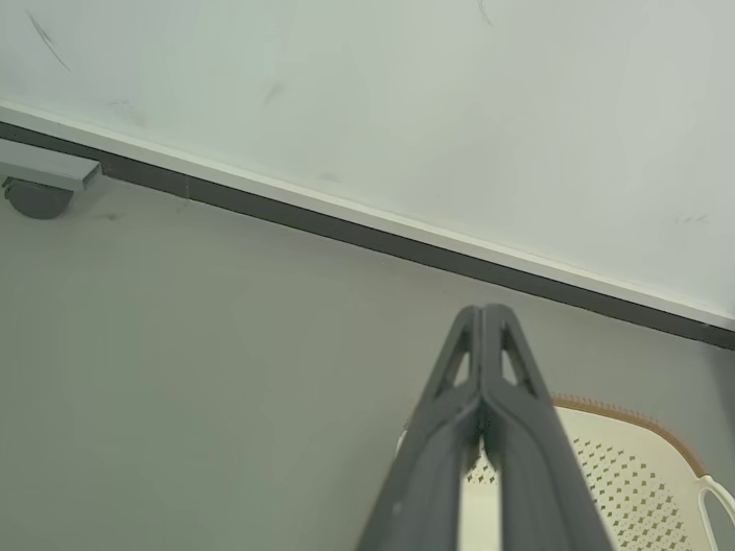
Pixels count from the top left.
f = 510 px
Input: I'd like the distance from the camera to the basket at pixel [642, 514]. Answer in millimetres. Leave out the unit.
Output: 476
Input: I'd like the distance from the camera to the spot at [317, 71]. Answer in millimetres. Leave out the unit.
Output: 593
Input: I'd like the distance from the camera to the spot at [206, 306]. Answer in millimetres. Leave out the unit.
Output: 634
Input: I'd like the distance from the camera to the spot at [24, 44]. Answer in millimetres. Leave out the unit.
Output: 641
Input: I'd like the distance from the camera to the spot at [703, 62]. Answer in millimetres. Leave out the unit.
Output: 493
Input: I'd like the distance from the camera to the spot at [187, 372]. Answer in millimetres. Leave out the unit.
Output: 575
